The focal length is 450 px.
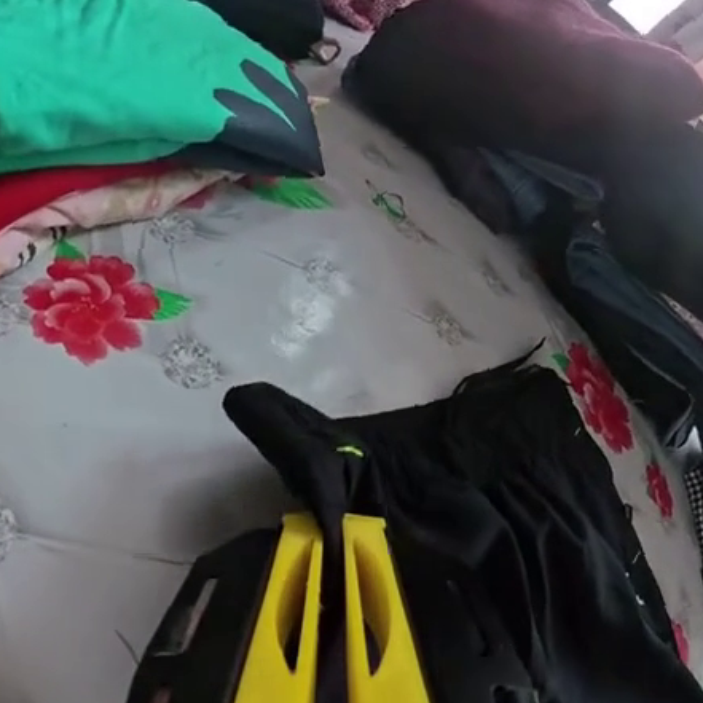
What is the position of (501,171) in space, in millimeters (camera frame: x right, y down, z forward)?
(193, -251, 585)

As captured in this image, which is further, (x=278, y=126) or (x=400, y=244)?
(x=400, y=244)

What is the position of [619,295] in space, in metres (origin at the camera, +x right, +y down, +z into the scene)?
(0.345, -0.096, 0.548)

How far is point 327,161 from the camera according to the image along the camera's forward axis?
1.651 ft

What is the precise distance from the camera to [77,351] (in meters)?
0.25

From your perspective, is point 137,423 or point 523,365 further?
point 523,365

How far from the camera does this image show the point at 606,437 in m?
0.53

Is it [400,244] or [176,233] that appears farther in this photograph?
[400,244]

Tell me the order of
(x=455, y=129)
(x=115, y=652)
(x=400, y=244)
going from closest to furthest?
1. (x=115, y=652)
2. (x=400, y=244)
3. (x=455, y=129)

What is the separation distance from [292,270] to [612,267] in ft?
1.35

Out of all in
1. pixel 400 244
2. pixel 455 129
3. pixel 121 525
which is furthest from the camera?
pixel 455 129

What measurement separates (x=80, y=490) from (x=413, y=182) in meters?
0.52

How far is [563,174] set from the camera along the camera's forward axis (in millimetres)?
548

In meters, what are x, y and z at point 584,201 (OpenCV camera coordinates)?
(0.294, -0.214, 0.551)

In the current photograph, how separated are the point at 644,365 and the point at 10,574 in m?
0.75

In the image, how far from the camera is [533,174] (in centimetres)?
57.4

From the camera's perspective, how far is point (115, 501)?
8.22 inches

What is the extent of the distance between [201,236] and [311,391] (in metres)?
0.15

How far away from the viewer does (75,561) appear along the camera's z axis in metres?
0.18

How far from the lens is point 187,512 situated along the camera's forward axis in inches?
8.86

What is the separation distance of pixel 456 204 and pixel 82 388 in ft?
1.71

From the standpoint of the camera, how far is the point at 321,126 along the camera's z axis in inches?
21.56

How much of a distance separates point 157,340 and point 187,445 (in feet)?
0.25
